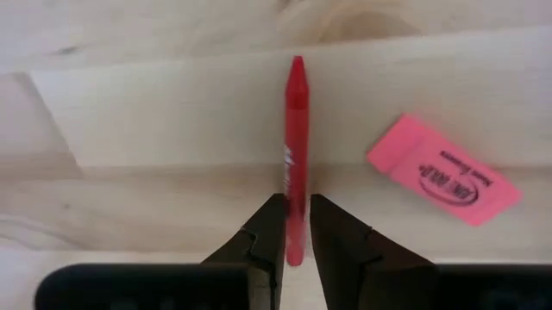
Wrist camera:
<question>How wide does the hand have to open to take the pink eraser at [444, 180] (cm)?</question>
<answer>2.0 centimeters.</answer>
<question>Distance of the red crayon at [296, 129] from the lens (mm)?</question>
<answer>91 millimeters.</answer>
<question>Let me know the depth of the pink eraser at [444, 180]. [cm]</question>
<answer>9.3 centimeters.</answer>
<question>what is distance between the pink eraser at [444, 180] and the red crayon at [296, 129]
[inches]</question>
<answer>2.1 inches.</answer>
